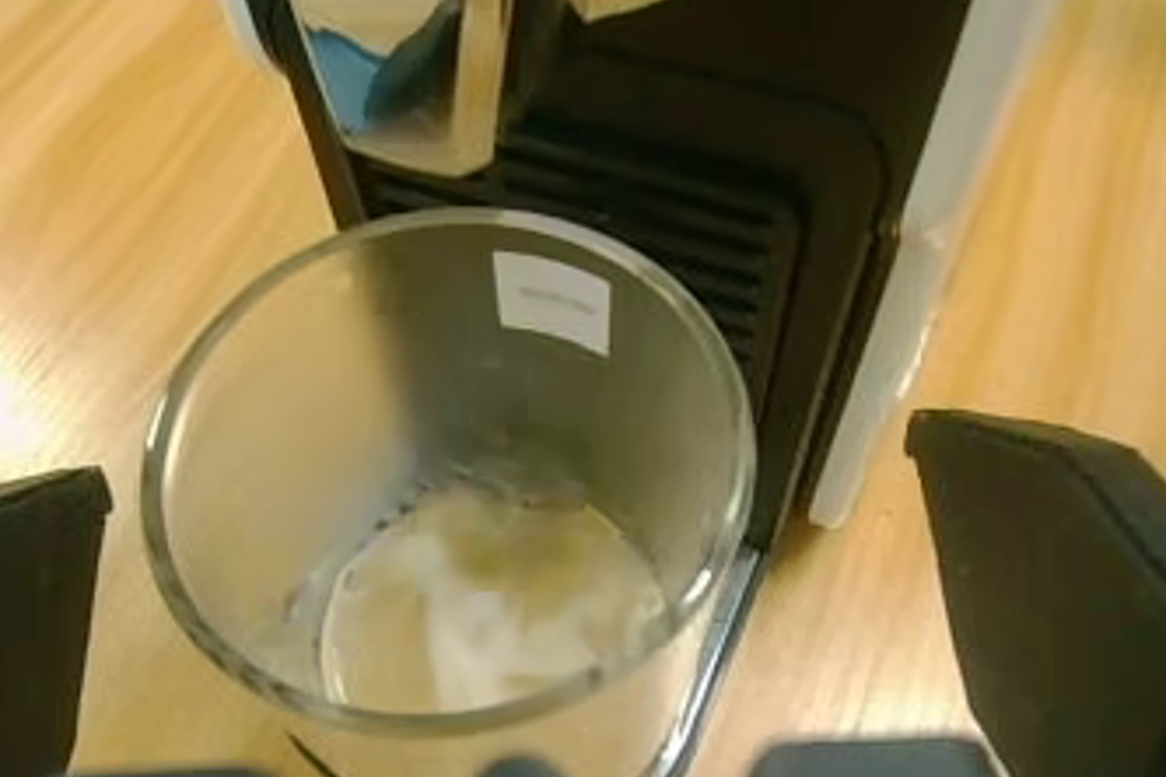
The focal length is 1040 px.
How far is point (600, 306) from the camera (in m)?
0.139
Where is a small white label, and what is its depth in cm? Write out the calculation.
Pixel: (547, 295)
Endpoints: (500, 284), (607, 317)
Apparent size = sqrt((607 - 500)^2 + (317 - 284)^2) = 112 px
Real size: about 1.6 cm
Depth = focal length * real size / apparent size = 1040 * 1.6 / 112 = 14.9 cm
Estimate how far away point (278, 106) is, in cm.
32.0
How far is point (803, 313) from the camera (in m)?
0.145
